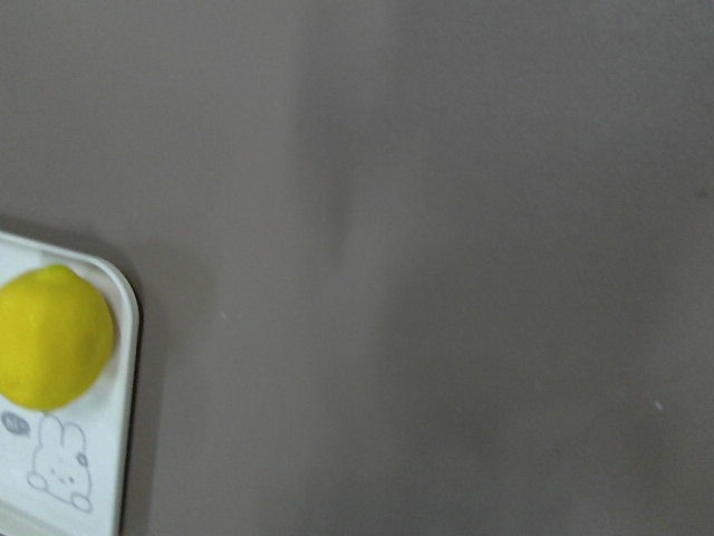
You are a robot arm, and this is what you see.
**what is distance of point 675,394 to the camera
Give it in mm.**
About 226 millimeters.

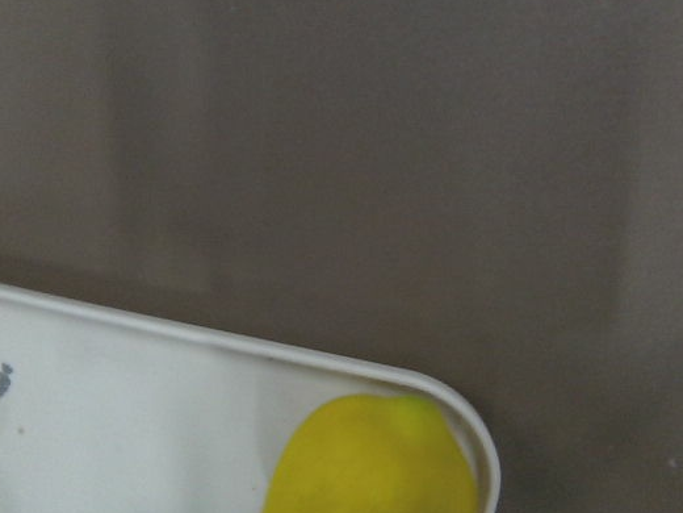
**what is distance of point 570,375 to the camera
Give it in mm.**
About 192 millimeters.

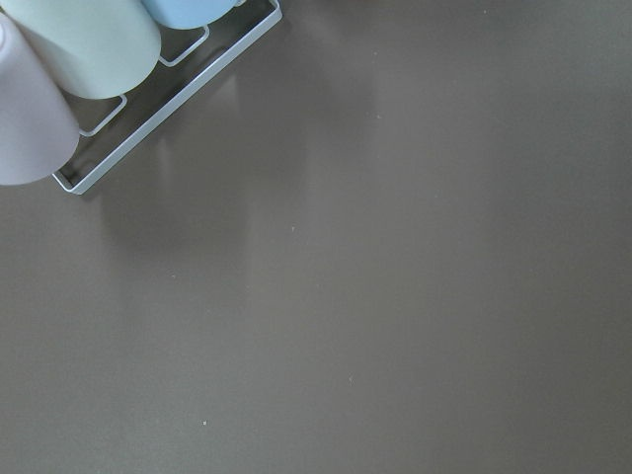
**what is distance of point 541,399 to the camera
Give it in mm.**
About 339 millimeters.

